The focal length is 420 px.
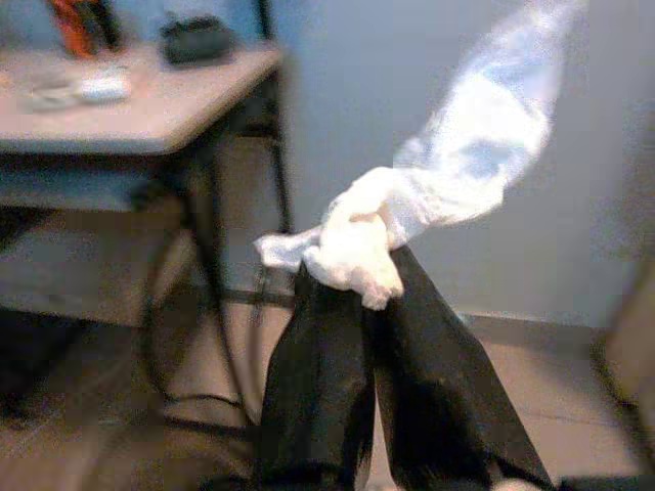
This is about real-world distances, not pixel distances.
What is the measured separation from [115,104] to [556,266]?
84.3 cm

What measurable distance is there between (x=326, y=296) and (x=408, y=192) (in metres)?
0.03

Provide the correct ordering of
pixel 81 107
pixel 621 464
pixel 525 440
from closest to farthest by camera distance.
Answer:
pixel 525 440 < pixel 81 107 < pixel 621 464

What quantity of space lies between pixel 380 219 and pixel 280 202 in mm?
743

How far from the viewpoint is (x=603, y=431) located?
857 millimetres

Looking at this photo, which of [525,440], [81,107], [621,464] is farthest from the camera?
[621,464]

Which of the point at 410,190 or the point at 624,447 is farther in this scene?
the point at 624,447

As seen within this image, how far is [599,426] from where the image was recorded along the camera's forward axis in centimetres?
86.6

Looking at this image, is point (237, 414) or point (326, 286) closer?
point (326, 286)

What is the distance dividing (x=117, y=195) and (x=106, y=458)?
0.69 metres

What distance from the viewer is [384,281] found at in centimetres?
6.7

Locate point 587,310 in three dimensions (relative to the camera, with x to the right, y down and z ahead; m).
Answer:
(0.577, 0.152, 0.901)

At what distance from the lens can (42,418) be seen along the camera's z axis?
0.91 metres

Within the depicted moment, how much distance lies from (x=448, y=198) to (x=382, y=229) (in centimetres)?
1.8

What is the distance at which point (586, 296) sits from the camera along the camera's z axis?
0.88m

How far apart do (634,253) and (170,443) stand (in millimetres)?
1012

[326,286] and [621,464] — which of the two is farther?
[621,464]

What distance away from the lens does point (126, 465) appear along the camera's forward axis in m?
0.83

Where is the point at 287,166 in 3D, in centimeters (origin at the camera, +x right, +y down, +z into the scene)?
(-8.0, -15.3, 83.6)

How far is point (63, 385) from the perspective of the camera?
96.5cm

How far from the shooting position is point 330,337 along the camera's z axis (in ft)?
0.20

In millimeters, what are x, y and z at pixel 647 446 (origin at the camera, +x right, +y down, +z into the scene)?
(651, 415, 832)

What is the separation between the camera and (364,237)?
0.07m
